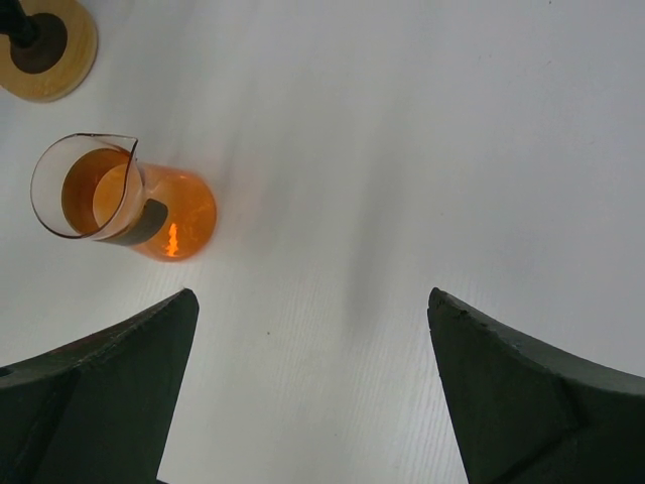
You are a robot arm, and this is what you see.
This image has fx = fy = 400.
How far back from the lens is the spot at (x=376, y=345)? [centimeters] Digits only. 34.5
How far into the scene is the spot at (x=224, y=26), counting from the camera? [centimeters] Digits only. 39.6
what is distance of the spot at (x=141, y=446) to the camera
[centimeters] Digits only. 10.1
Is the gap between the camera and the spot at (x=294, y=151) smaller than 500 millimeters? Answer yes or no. yes
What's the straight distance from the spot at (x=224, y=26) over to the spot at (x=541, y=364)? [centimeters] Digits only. 42.5
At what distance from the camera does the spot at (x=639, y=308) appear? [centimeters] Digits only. 31.7
